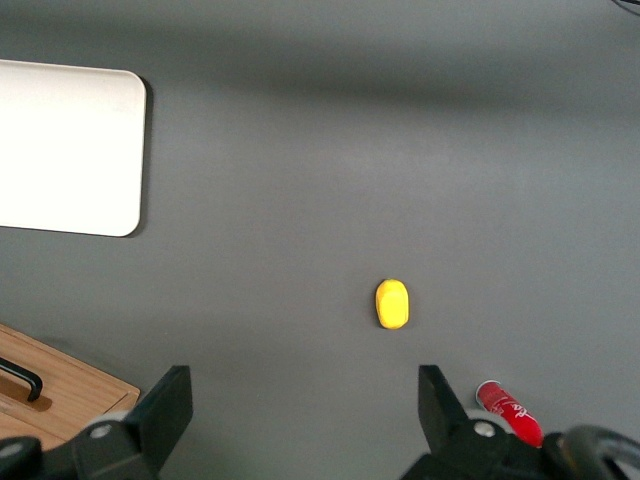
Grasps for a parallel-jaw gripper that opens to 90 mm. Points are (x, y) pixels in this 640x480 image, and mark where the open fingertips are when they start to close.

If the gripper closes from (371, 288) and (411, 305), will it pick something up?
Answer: Yes

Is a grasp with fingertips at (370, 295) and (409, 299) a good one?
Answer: Yes

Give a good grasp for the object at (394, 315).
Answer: [[368, 302], [410, 300]]

